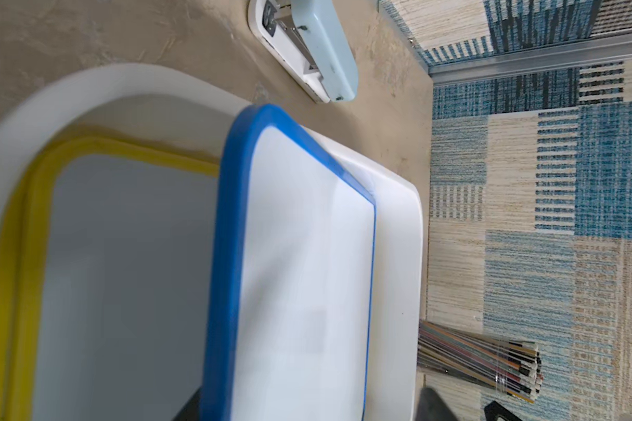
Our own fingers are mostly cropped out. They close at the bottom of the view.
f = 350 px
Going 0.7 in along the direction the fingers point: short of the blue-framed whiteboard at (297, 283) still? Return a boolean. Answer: true
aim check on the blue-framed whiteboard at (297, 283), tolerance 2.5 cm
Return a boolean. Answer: true
